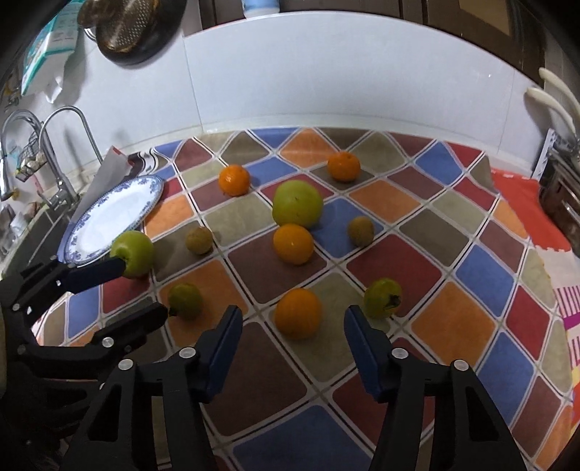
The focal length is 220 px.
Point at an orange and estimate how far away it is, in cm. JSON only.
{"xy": [297, 312], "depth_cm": 14.1}
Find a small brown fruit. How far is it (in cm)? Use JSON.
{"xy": [198, 240], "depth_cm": 20.1}
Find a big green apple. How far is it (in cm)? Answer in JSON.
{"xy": [297, 203], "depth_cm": 19.3}
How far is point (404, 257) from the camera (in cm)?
19.2
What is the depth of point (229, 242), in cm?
22.1
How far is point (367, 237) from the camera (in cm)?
19.3
